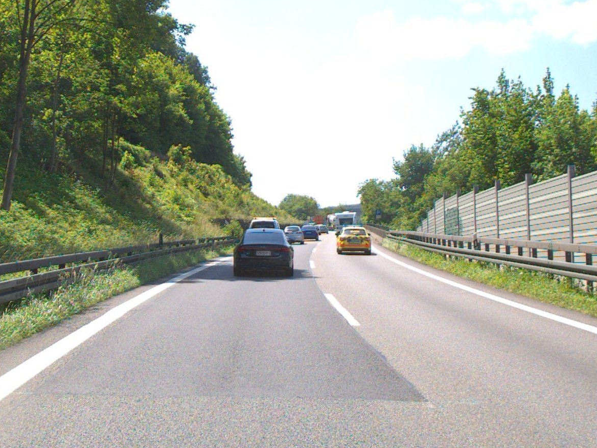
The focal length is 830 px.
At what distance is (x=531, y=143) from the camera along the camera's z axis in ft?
118

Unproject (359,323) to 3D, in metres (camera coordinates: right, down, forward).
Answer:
(0.98, 1.54, 13.50)

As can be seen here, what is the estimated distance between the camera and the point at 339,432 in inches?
247

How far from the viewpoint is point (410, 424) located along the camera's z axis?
261 inches

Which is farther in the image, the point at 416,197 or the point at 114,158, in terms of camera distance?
the point at 416,197

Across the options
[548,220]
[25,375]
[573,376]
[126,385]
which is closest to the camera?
[126,385]

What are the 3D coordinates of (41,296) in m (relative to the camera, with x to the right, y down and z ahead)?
(-4.48, 1.21, 14.14)

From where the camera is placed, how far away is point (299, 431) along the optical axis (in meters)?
6.29

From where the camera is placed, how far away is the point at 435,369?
9.35m

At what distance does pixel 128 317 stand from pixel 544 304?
9650mm

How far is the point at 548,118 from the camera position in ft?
99.9

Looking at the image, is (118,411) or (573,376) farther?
(573,376)

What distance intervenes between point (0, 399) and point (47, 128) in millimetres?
37887

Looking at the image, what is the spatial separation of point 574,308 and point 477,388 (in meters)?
9.73

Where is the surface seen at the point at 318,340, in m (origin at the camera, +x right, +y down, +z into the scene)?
(0.27, 1.52, 11.38)

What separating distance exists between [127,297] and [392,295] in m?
6.19

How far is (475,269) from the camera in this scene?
27.1 m

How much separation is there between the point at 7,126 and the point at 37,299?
101 feet

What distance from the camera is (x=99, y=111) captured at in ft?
162

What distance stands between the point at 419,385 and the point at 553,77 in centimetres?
3057

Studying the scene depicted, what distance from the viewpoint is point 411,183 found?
253 feet

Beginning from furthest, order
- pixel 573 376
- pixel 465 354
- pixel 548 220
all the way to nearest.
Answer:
pixel 548 220, pixel 465 354, pixel 573 376

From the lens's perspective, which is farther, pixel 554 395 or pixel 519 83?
pixel 519 83
